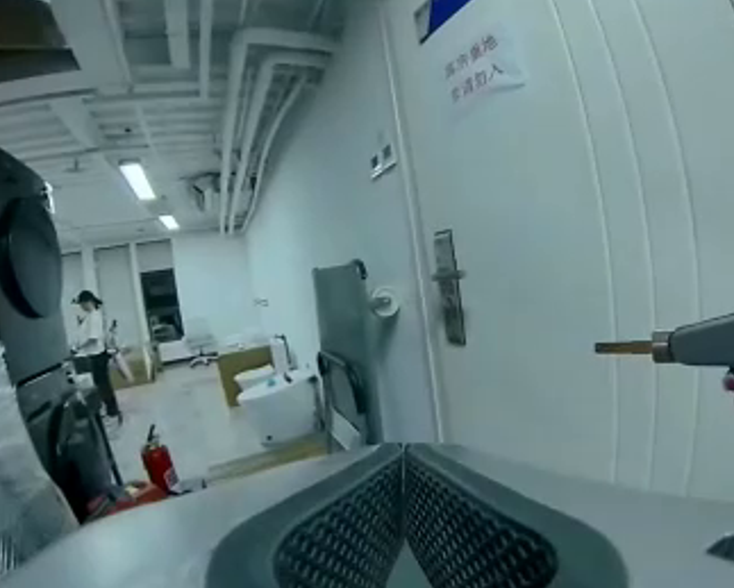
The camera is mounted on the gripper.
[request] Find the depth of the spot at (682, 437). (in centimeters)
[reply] 44.5 centimeters
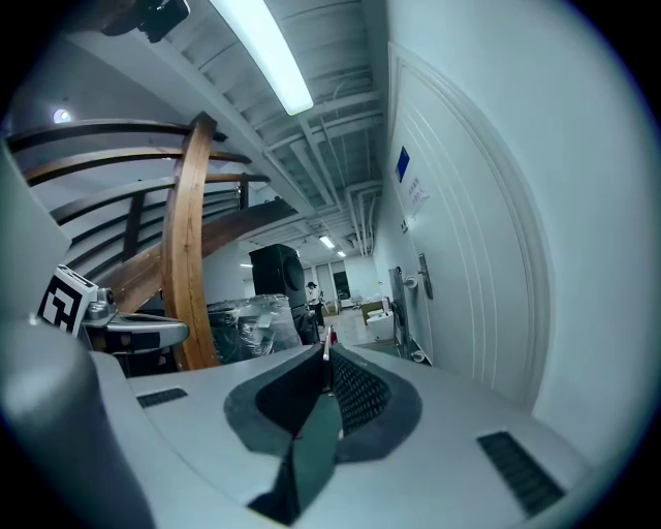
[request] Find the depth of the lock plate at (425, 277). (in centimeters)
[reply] 105.9 centimeters
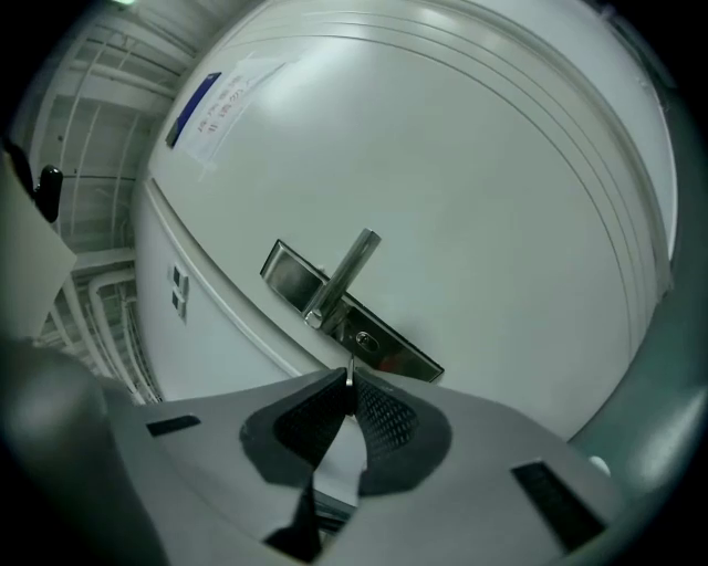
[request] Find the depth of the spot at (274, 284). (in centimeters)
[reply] 26.2 centimeters
